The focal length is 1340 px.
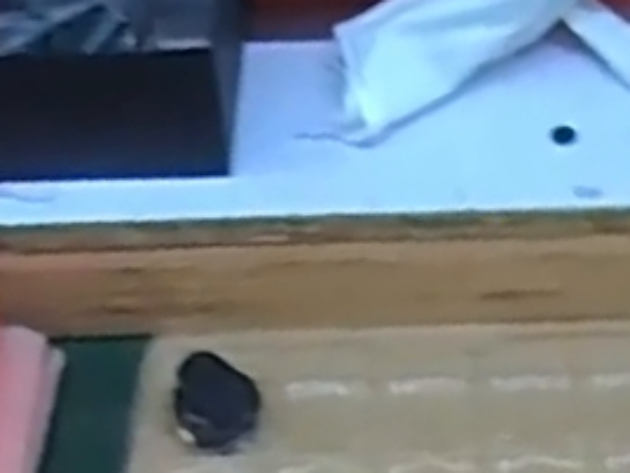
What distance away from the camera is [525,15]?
1.642 ft

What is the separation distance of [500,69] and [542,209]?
77 mm

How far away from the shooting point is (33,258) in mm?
496

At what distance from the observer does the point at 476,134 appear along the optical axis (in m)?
0.508

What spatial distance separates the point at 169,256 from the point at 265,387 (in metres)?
0.058

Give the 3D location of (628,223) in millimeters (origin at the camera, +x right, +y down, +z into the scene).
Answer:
(114, -4, 481)

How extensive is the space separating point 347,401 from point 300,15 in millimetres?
166

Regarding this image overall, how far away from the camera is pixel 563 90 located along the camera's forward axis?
52.1cm

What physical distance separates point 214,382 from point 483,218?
111mm

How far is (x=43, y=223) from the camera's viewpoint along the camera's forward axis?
48.7 centimetres

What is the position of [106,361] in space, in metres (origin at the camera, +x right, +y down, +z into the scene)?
(-0.076, 0.046, 0.521)

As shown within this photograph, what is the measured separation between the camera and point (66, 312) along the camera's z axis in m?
0.509

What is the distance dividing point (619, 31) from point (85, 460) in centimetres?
25.8

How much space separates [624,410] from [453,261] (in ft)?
0.271

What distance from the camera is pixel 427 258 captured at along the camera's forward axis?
495mm

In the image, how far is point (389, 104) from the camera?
0.498m

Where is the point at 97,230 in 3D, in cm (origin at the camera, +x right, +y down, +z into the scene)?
(-7.6, -0.3, 48.8)

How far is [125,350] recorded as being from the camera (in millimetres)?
522
